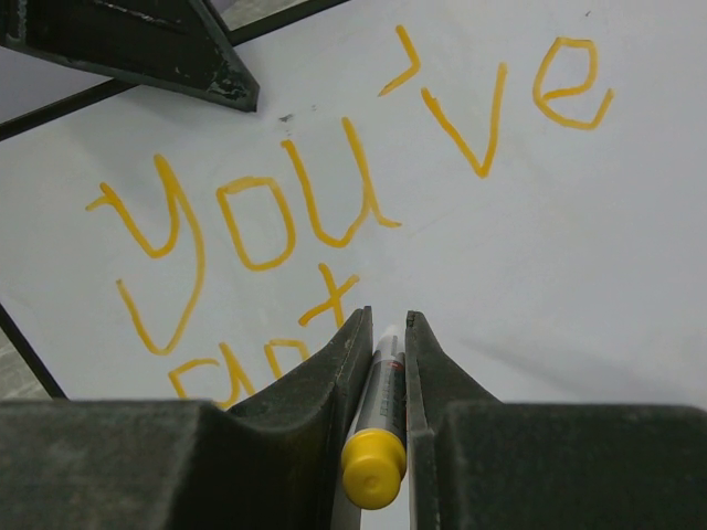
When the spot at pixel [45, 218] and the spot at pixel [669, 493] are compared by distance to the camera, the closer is the spot at pixel [669, 493].
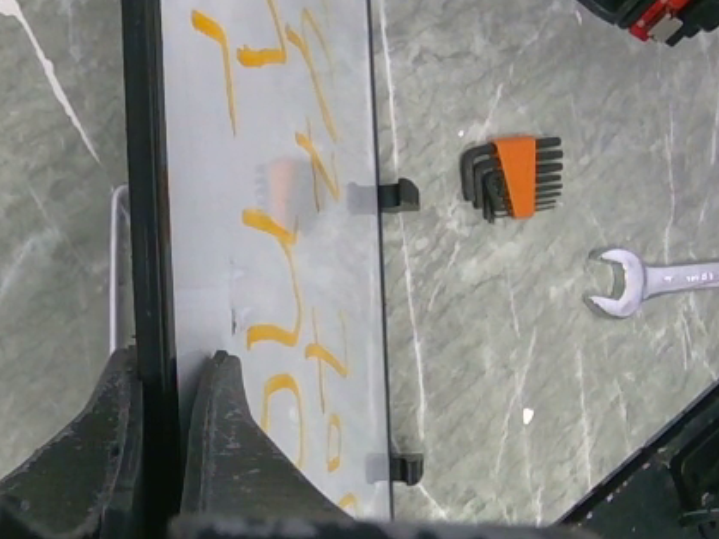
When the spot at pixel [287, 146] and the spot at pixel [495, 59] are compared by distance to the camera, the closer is the spot at pixel [287, 146].
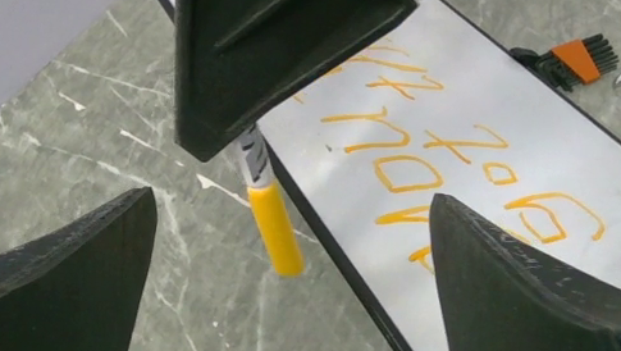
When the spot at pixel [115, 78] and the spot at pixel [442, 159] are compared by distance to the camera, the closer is the spot at pixel [442, 159].
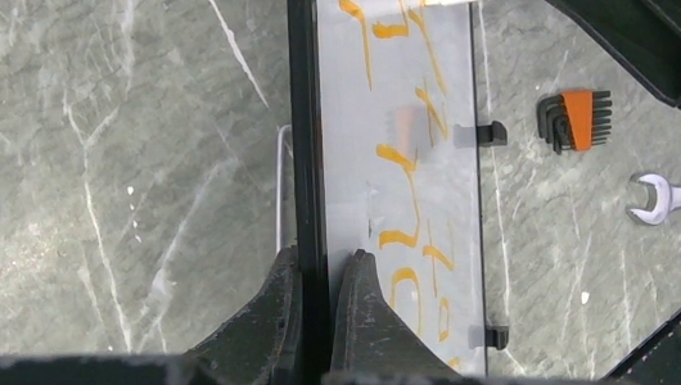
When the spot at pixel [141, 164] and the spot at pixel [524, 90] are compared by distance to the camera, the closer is the spot at pixel [141, 164].
